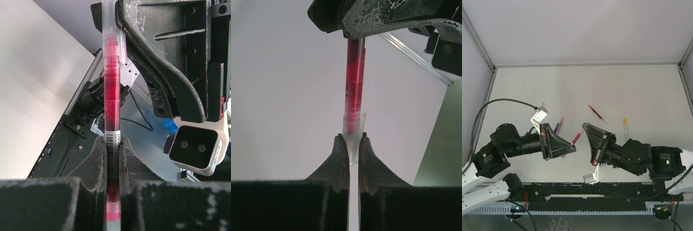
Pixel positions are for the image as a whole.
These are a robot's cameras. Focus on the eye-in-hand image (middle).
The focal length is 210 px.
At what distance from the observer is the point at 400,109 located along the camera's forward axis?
2.960 ft

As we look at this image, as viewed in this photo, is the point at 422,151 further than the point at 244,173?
Yes

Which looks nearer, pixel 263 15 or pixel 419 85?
pixel 263 15

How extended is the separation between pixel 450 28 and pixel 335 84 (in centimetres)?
71.2

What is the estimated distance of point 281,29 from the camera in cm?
78.8

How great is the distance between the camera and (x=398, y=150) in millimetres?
879

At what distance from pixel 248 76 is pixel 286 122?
0.20 m

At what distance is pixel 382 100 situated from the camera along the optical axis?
87.9 cm

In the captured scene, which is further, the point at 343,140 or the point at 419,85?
the point at 419,85

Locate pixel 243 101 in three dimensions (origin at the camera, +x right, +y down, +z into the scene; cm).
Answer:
(-35.0, -4.8, 72.5)

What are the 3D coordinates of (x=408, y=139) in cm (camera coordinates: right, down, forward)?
(27.5, 10.7, 89.9)

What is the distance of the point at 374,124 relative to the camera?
0.85 metres

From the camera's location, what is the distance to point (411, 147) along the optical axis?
35.42 inches

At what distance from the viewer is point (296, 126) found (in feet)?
2.54

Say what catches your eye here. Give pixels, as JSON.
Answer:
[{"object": "clear cap", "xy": [354, 126]}]

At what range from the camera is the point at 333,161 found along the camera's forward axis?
0.10 m

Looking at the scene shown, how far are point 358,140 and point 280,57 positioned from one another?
0.73m

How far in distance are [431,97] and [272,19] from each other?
755 millimetres
